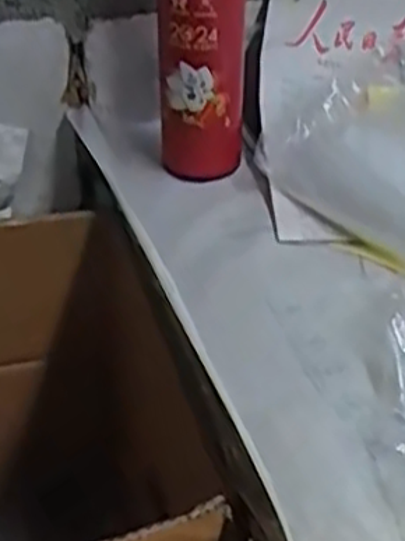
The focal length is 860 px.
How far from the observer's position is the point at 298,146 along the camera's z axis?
0.681 metres

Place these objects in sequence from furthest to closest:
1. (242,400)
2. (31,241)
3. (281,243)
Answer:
1. (31,241)
2. (281,243)
3. (242,400)

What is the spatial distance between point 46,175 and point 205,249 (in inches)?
9.80

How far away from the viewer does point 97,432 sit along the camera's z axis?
0.857 metres

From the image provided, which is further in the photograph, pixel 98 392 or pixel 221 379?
pixel 98 392

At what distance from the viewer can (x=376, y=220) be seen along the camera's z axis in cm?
62.3

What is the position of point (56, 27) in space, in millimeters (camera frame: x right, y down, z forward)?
(-126, -209, 766)

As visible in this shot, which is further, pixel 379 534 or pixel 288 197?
pixel 288 197

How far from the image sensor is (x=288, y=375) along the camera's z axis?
0.528 meters

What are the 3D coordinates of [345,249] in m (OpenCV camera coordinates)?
(0.108, -0.016, 0.651)

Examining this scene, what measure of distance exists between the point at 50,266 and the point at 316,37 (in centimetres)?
31.8

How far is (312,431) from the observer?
1.629ft

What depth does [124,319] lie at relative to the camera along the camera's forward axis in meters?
0.802

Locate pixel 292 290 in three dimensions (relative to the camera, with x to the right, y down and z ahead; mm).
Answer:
(63, 14, 604)

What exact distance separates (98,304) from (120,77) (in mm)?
204

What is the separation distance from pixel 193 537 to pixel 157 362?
32.7cm

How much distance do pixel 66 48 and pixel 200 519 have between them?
1.518 ft

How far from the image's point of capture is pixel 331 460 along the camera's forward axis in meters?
0.480

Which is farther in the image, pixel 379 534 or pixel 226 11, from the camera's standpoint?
pixel 226 11

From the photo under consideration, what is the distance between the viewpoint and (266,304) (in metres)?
0.589

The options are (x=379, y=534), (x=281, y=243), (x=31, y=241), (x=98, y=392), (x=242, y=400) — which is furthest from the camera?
(x=98, y=392)

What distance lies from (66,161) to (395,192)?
0.342 m

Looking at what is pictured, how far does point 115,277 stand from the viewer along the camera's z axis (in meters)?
0.781
